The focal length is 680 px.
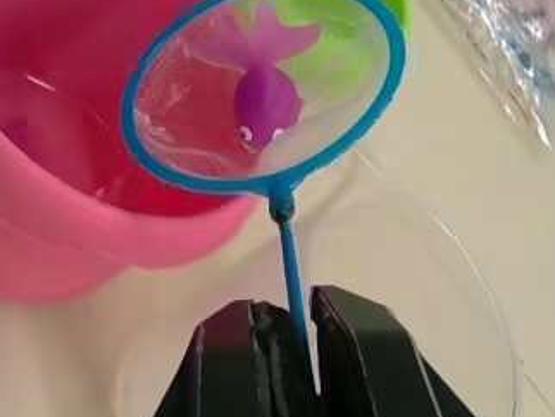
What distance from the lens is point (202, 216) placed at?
0.622 feet

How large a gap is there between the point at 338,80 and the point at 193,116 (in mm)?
40

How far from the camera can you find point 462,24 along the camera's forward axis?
58.4cm

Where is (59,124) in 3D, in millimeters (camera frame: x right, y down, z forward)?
(-83, -32, 254)

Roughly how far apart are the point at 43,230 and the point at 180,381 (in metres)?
0.111

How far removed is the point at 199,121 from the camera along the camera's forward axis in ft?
0.601

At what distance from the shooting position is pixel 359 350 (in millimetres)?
70

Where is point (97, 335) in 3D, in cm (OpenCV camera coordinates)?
(-6.5, 4.6, 23.9)

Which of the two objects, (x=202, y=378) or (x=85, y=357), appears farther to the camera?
(x=85, y=357)

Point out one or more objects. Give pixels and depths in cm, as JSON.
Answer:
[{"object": "pink fish", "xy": [266, 104], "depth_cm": 18.3}]

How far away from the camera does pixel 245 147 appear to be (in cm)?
18.2

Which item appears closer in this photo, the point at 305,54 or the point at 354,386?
the point at 354,386

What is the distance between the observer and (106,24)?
23.8cm

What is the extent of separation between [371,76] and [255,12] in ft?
0.124

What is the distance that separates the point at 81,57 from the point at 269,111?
0.331 ft

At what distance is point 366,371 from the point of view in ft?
0.221

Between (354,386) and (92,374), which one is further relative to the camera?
(92,374)

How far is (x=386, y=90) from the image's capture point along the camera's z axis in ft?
0.583
